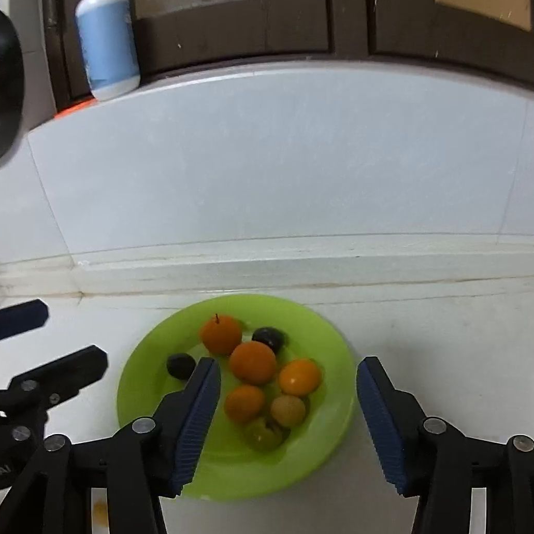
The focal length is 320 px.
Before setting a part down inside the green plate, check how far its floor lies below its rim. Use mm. 16
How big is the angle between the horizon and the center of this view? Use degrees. 37
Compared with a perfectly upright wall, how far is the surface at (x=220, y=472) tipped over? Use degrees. 71
